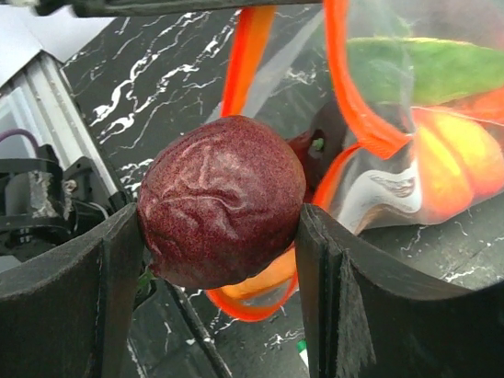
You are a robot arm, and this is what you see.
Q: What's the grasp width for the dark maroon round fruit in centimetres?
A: 5.7
